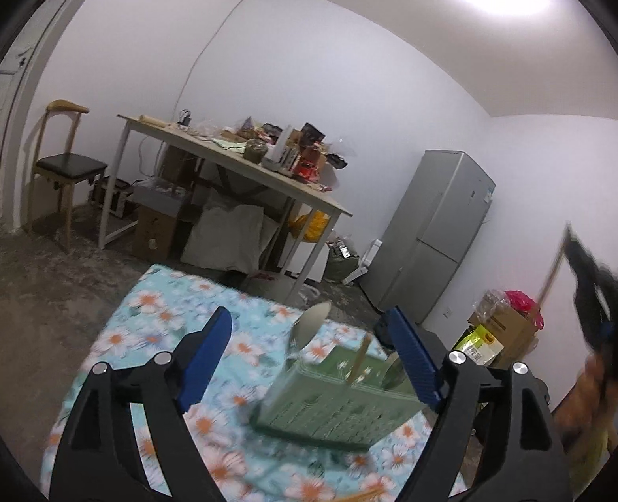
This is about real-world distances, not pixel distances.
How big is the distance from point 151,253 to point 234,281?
539mm

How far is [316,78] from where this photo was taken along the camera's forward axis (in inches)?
74.08

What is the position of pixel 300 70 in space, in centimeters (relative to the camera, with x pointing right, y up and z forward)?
(-8.1, 170.7, 184.2)

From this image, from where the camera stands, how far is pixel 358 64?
1857 millimetres

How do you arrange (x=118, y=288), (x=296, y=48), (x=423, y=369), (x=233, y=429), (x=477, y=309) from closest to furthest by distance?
(x=423, y=369) < (x=233, y=429) < (x=118, y=288) < (x=477, y=309) < (x=296, y=48)

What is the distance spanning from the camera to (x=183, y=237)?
4.403 ft

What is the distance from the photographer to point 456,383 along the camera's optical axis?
58 mm

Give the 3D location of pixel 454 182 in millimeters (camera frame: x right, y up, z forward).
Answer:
(1218, 572, 1712)

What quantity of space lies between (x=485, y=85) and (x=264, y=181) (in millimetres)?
2825

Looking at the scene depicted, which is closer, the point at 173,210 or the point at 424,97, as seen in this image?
the point at 173,210

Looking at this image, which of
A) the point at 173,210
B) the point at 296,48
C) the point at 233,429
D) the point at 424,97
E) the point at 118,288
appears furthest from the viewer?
the point at 424,97

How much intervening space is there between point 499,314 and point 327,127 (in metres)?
2.103

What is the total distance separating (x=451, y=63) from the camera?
175.2 centimetres

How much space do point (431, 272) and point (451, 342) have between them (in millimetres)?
697

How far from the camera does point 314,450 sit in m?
0.237

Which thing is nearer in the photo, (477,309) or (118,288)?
(118,288)

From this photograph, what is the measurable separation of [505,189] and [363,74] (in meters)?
1.827

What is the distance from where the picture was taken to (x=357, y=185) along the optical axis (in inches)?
89.01

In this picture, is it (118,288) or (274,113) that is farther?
(274,113)

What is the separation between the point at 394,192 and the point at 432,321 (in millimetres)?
1377

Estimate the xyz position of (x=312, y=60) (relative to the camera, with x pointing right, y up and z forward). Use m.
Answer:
(0.032, 1.835, 1.814)

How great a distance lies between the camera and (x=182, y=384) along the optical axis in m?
0.063

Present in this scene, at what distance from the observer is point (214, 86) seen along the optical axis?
180.2 centimetres
